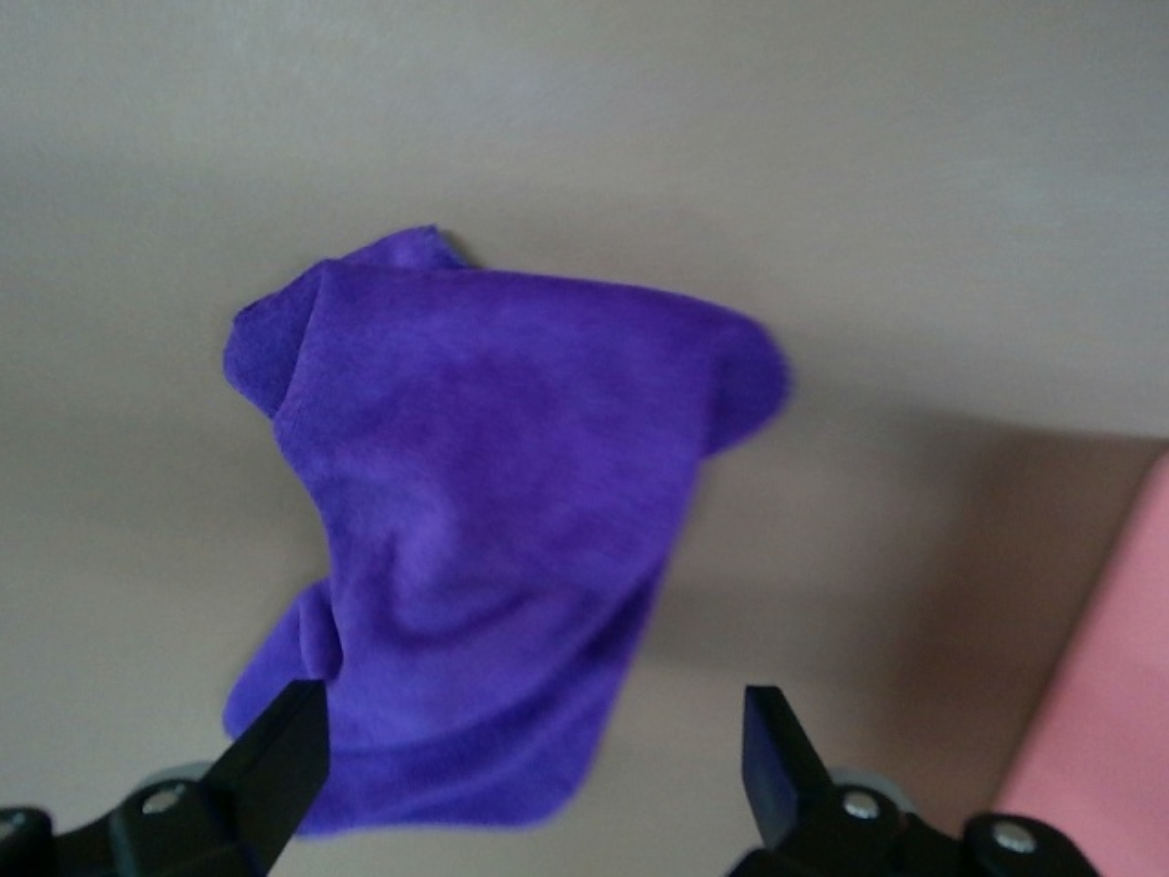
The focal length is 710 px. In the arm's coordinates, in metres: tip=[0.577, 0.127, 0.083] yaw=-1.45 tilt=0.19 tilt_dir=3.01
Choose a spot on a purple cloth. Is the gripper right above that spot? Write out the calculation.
Purple cloth: pixel (497, 433)
Going straight down, the gripper lands at: (563, 562)
Offset right in the image ≈ -0.019 m
Offset up in the image ≈ 0.044 m
Image right, in the arm's axes = (cos(yaw), sin(yaw)) = (cos(-1.45), sin(-1.45)) = (0.121, -0.993)
Image up, in the arm's axes = (-sin(yaw), cos(yaw)) = (0.993, 0.121)
Move = offset right * image right + offset up * image up = -0.019 * (0.121, -0.993) + 0.044 * (0.993, 0.121) = (0.041, 0.024) m
Goal = tip + move = (0.577, 0.127) + (0.041, 0.024) = (0.618, 0.151) m
Length of the move = sqrt(0.041^2 + 0.024^2) = 0.048 m
Lined up (within 0.02 m)? 0.048 >= 0.02, so no
